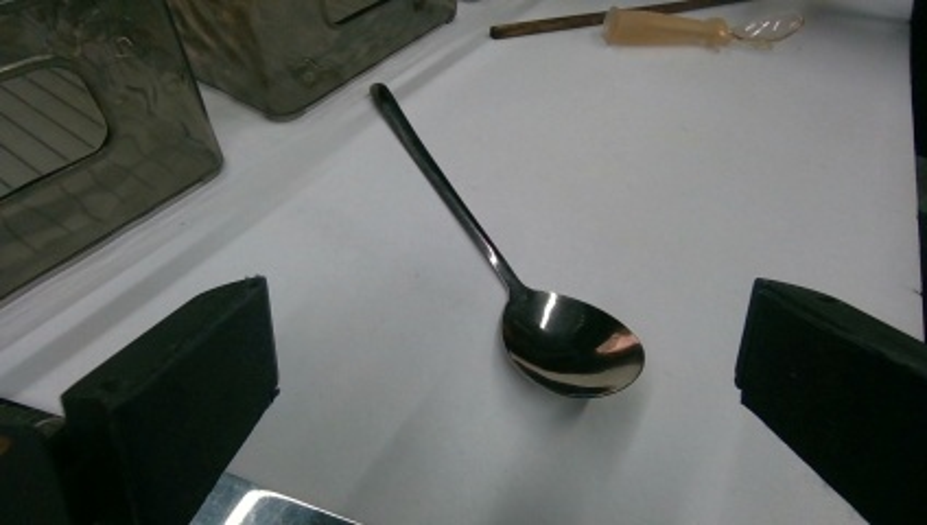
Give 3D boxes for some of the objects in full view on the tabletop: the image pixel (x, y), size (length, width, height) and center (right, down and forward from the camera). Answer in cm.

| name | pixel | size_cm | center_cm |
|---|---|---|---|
| metal spoon | [573, 348] | [12.3, 3.2, 2.0] | [0.8, -0.2, 16.5] |

